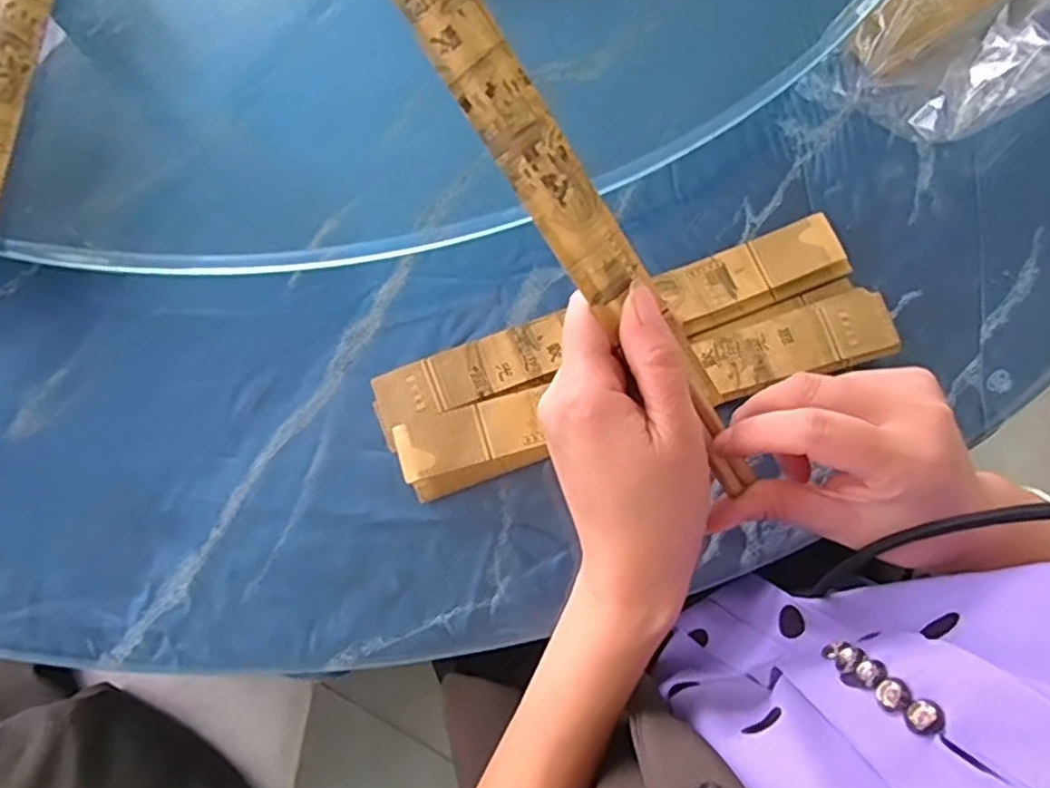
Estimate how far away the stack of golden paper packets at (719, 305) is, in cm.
37.0
